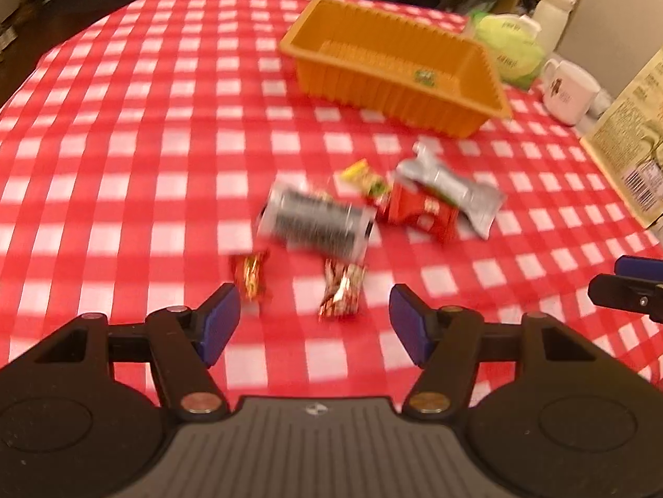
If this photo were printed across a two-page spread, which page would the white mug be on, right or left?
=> right
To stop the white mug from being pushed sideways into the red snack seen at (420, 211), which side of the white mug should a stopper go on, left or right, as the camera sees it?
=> left
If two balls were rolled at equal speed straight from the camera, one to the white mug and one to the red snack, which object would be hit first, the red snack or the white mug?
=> the red snack
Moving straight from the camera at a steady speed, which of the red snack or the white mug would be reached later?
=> the white mug
